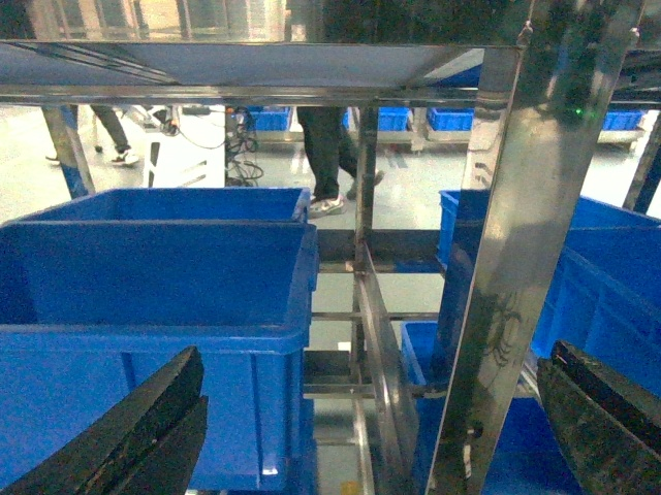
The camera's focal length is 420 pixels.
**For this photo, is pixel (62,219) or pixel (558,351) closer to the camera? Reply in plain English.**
Pixel (558,351) sits closer.

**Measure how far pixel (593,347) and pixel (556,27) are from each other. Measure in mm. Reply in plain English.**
Somewhere around 410 mm.

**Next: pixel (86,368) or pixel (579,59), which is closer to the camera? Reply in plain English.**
That would be pixel (579,59).

